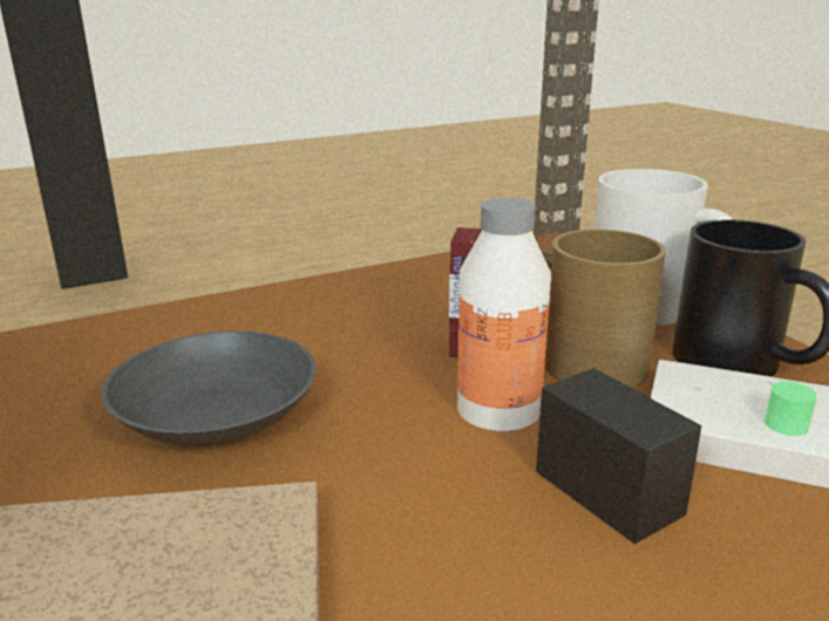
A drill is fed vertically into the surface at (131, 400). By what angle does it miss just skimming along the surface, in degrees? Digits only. 45
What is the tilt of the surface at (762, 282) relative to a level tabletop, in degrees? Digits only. 90
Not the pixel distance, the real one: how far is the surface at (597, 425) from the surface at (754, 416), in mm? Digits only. 125
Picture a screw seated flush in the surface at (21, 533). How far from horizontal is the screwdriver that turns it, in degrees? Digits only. 90
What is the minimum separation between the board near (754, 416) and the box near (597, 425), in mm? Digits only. 27
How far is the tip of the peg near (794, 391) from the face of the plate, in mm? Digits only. 21
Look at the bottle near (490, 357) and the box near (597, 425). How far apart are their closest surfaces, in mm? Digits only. 38
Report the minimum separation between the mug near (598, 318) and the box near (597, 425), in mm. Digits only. 69
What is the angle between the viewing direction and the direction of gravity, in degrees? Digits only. 66
